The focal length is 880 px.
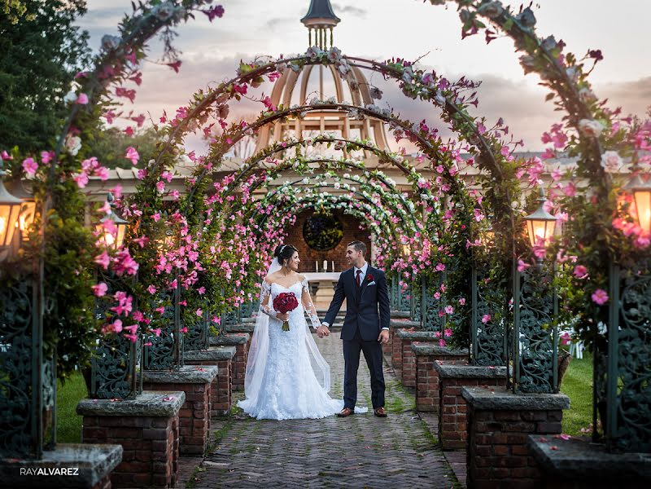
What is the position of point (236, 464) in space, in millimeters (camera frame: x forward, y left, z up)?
(7875, 797, -1970)

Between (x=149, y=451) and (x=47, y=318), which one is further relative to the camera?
(x=149, y=451)

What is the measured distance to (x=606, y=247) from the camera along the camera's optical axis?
4.74 meters

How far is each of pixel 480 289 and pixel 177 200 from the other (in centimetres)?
312

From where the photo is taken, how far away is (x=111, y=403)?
253 inches

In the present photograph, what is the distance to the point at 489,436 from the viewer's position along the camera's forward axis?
6508 mm

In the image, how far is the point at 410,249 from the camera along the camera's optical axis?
1431 centimetres

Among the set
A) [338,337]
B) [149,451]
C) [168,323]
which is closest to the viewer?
[149,451]

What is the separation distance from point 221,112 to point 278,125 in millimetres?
18636

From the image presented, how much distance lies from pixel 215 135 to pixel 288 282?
8.25 feet

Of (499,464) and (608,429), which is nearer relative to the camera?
(608,429)

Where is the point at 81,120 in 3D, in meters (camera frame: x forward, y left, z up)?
(4.98, 1.38, 0.70)

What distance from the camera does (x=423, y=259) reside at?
40.8ft

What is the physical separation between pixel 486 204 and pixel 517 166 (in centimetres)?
47

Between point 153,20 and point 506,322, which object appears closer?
point 153,20

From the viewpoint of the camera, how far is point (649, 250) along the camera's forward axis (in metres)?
4.70

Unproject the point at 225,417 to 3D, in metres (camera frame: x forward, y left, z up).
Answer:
(10.60, 1.21, -2.08)

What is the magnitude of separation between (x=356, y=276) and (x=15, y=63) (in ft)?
53.7

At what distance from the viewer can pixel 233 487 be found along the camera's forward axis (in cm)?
696

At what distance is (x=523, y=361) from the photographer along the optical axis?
6.67m

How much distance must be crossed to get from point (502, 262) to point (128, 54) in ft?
11.3

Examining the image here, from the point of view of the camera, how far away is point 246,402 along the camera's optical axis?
36.3 feet

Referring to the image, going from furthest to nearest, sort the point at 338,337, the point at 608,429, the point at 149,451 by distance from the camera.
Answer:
the point at 338,337 → the point at 149,451 → the point at 608,429
